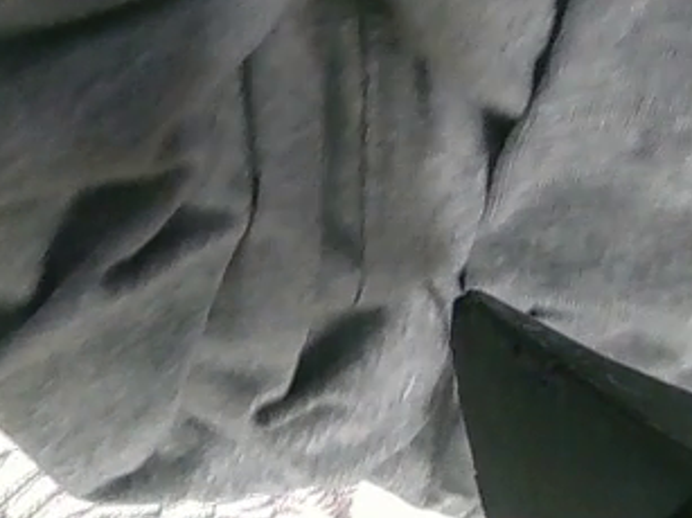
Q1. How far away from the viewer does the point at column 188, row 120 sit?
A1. 0.112 m

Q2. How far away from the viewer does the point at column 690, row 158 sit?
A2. 0.145 m

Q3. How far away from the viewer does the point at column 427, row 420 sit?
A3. 0.185 m

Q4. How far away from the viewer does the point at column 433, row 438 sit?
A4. 0.189 m

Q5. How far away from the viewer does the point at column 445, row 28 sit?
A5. 0.120 m

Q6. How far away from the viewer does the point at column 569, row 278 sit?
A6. 0.164 m

